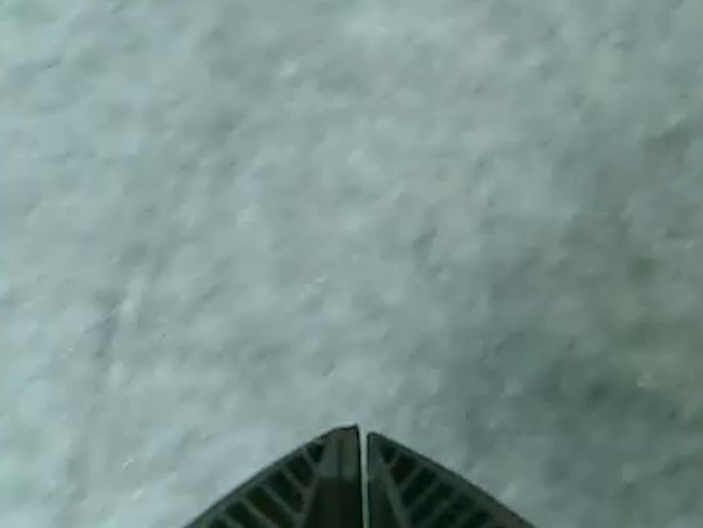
Query: Measure the straight-line distance from pixel (x=24, y=311) to pixel (x=602, y=338). Answer in centimetres.
Result: About 15.9 centimetres
Query: how far between pixel (x=607, y=29) and pixel (x=145, y=18)
Answer in centimetres.
Result: About 13.6 centimetres
Query: camera to pixel (x=163, y=197) distance pls
Answer in centimetres.
Result: About 23.2 centimetres
